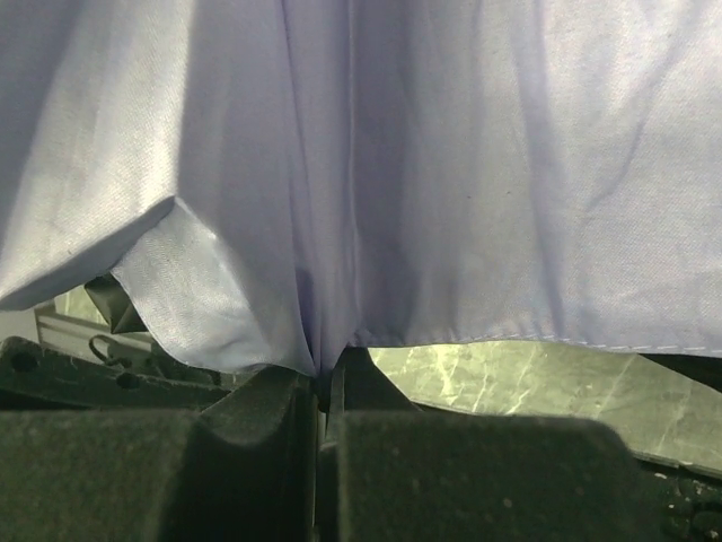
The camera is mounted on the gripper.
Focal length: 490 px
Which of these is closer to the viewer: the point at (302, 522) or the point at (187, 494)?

Should be the point at (187, 494).

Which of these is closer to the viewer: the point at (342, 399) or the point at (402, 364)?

Should be the point at (342, 399).

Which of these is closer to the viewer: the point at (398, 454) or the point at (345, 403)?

Should be the point at (398, 454).

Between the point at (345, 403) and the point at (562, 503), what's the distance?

Around 0.056 m, point to point.

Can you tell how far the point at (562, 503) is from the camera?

It's 0.031 m away.

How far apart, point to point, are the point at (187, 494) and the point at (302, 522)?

It comes to 0.040 m.

